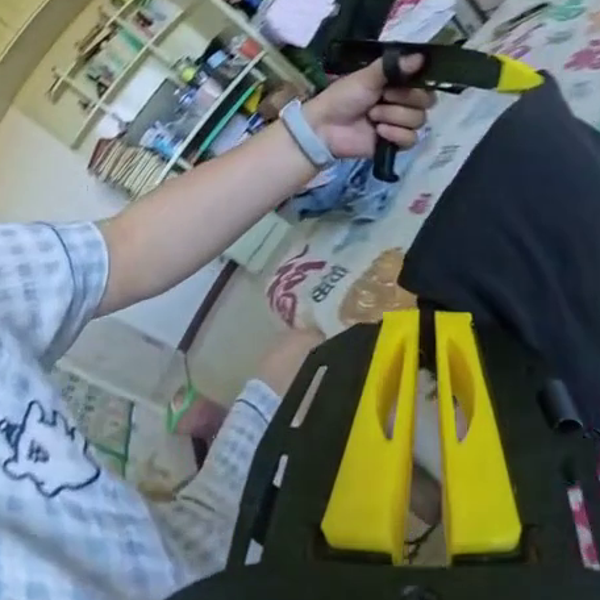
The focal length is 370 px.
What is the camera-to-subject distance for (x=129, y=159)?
6.682 feet

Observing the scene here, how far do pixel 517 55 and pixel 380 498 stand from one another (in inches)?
35.77

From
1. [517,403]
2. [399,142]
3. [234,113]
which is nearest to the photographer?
[517,403]

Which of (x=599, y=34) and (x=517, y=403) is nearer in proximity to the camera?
(x=517, y=403)

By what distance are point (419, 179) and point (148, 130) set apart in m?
2.126

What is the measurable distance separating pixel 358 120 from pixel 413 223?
0.310 meters

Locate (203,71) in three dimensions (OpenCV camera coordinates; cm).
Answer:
(-69.5, -139.6, 214.1)

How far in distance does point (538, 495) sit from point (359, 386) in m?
0.048

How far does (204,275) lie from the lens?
3.101m

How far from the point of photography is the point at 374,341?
0.102 metres

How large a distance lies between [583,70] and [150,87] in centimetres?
259.2

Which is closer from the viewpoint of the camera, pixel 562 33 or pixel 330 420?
pixel 330 420

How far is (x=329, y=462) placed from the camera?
0.072 metres

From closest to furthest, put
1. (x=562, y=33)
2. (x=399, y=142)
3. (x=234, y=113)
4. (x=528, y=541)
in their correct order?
(x=528, y=541)
(x=399, y=142)
(x=562, y=33)
(x=234, y=113)

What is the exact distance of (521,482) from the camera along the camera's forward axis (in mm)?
55

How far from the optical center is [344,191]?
657 millimetres

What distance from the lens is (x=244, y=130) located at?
7.720 ft

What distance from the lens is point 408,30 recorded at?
3.891 ft

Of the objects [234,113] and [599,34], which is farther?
[234,113]

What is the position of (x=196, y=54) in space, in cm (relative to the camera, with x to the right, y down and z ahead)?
(-82.6, -165.1, 231.0)

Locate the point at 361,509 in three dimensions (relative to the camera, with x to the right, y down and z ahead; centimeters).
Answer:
(0.9, 3.8, 6.1)

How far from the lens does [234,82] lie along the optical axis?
2.060m

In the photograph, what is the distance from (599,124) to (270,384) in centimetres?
59.6
